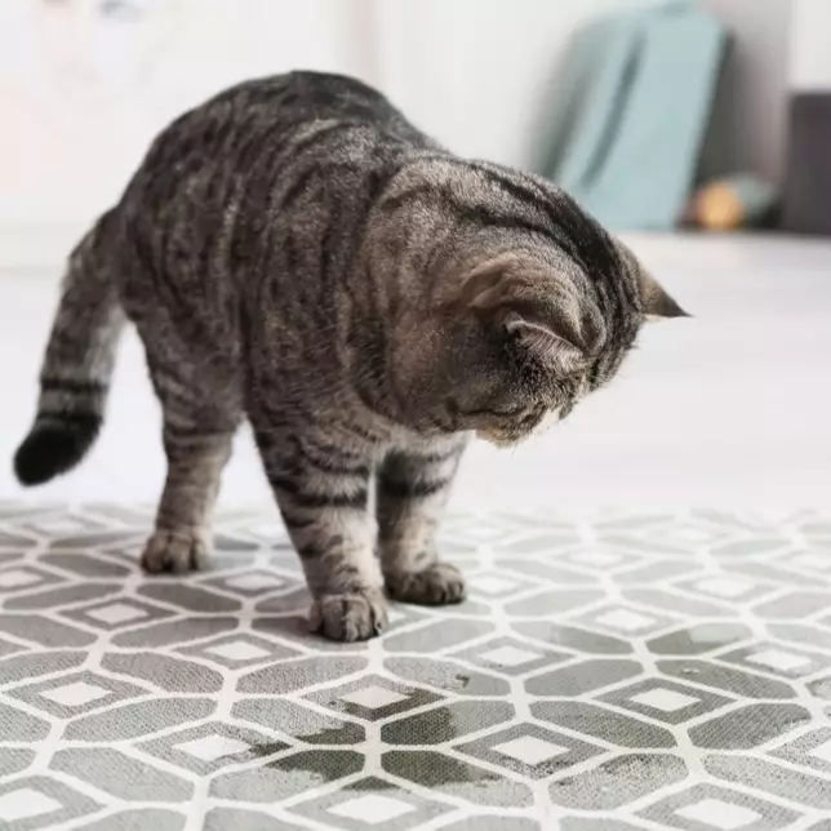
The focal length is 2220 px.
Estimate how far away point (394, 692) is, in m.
1.244
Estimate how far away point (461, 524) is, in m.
1.560
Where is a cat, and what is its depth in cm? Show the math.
Position in the image: (334, 325)
Edge pixels: (50, 346), (675, 305)
Size in the image = √((675 − 50)² + (346 − 305)²) = 626 px
True size ≈ 38.0 cm
Distance = focal length × true size / size in the image = 2220 × 38.0 / 626 = 134.8 cm
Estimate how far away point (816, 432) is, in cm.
184.8
